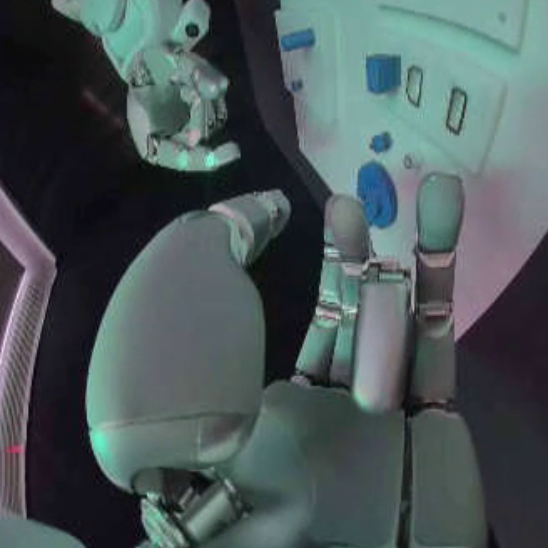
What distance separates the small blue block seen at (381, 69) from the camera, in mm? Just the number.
128
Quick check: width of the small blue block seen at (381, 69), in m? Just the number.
0.022
